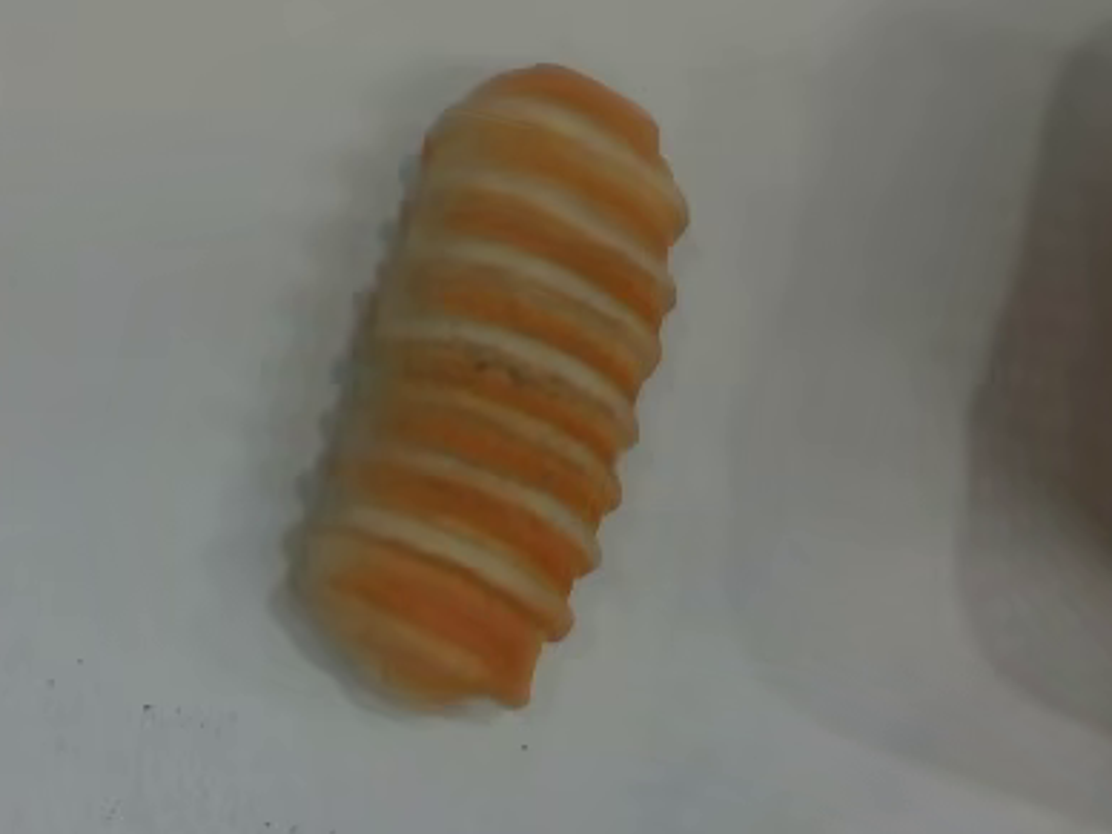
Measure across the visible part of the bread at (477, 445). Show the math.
Physical span ≈ 13.3 cm
Opposite edges: (404, 699), (586, 75)
Apparent span = sqrt((586 - 404)^2 + (699 - 75)^2) = 650 px
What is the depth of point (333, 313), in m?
0.37
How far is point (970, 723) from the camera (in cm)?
36.2
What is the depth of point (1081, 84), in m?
0.42
